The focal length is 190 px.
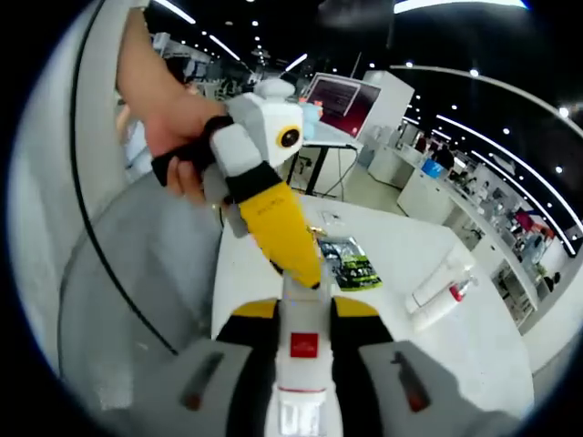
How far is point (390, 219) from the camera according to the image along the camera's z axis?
2.203 feet

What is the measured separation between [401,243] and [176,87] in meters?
0.652

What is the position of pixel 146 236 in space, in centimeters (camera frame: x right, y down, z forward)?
(-19.3, 2.8, 17.3)

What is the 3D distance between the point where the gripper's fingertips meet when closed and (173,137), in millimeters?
176

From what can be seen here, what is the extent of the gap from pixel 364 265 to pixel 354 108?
531 mm

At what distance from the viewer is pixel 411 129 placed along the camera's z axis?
4.362 meters

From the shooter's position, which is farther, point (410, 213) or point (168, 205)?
point (410, 213)

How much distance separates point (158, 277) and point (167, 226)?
73 millimetres

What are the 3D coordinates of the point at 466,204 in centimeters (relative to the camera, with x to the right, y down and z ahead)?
(272.4, -15.1, 233.1)

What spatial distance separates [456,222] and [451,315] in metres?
2.892

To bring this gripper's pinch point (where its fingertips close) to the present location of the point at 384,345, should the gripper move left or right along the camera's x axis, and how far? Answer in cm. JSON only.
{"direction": "right", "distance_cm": 2.0}

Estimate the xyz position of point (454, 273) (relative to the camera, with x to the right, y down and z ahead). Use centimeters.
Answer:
(27.7, 11.1, 25.9)

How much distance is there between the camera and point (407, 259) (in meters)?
0.495

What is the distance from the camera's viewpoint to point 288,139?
0.170 metres

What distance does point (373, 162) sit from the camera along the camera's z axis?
149.35 inches

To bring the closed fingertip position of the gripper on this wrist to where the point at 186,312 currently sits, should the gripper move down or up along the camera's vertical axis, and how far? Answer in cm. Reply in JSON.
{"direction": "down", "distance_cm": 8.1}

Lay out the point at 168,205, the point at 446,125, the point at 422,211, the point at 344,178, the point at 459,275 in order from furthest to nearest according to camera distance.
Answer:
the point at 446,125 → the point at 422,211 → the point at 344,178 → the point at 459,275 → the point at 168,205

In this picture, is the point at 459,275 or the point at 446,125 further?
the point at 446,125

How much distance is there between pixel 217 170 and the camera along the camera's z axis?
120 millimetres

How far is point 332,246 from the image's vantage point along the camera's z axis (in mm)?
434

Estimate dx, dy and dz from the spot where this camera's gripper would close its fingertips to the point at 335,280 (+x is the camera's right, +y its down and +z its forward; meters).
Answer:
(0.051, 0.077, 0.227)

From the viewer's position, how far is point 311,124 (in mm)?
484

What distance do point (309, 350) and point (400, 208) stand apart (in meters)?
3.297

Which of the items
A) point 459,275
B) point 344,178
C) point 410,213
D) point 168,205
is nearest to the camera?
point 168,205

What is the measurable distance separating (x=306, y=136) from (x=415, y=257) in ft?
1.626

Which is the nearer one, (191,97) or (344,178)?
(191,97)

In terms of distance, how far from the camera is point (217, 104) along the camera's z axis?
130mm
